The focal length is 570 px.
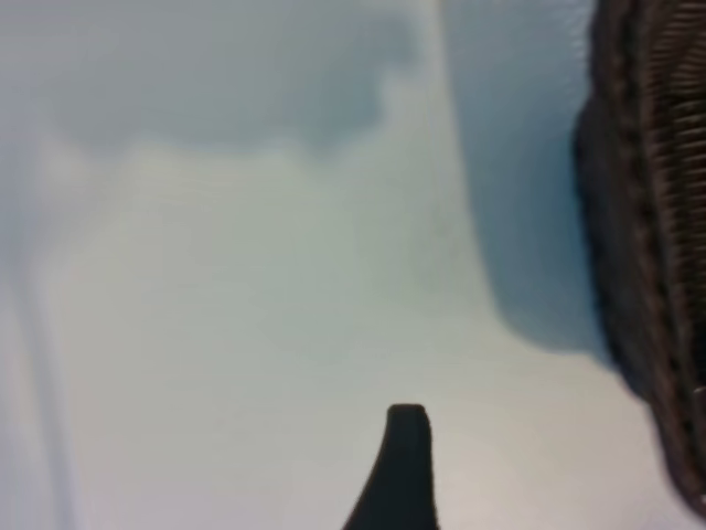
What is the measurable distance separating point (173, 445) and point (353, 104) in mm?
162

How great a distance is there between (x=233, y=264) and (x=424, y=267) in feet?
0.268

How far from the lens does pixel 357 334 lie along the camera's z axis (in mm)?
247

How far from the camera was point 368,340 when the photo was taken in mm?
248

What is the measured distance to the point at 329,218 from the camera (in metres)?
0.242

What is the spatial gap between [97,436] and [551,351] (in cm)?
19.8

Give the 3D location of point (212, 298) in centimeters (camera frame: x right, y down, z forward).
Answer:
(-6.2, 2.0, 23.8)

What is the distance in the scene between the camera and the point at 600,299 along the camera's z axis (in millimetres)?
260

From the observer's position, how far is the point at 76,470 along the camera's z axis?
23.6 centimetres

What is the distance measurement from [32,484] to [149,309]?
85mm

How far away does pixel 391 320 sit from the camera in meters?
0.249

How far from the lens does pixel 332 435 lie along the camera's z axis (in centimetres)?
24.9

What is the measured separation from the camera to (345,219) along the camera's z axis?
24.3cm

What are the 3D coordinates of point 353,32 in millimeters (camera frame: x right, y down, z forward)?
(-3, -91, 239)

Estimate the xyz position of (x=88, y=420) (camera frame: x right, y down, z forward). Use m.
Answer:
(-0.111, 0.070, 0.235)

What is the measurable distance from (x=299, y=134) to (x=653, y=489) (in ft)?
0.759

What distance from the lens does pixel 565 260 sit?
25.6cm

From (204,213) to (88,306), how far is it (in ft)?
0.195
